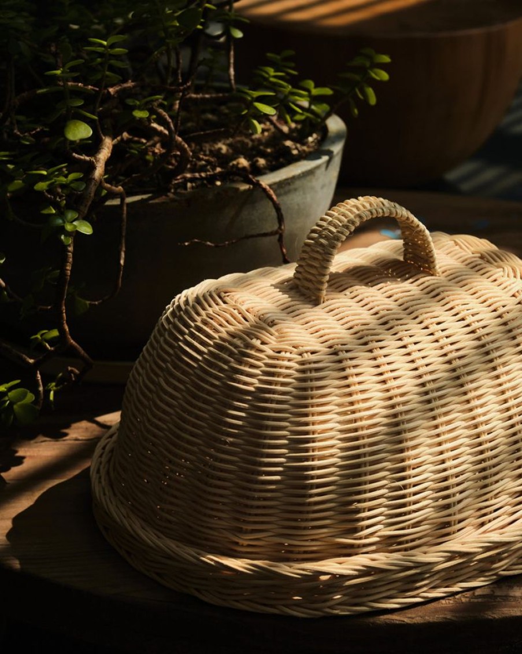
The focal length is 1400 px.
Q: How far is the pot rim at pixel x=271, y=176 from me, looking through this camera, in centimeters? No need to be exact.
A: 108cm
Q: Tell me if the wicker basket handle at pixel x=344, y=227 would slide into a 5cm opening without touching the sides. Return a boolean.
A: false
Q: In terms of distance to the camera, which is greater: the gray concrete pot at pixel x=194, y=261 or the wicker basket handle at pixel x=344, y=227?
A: the gray concrete pot
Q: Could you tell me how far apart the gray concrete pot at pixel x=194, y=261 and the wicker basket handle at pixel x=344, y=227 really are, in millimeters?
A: 199mm
